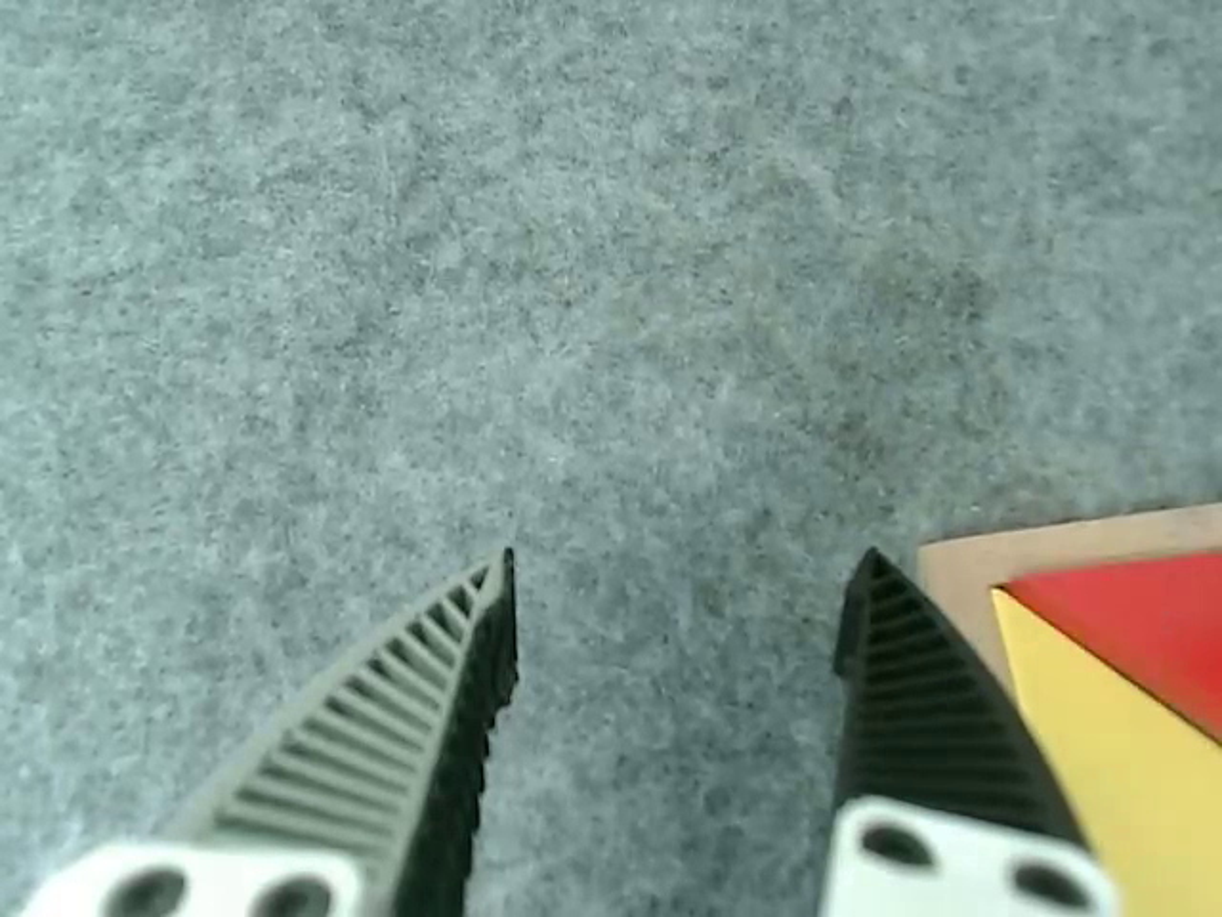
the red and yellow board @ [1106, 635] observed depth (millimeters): 150
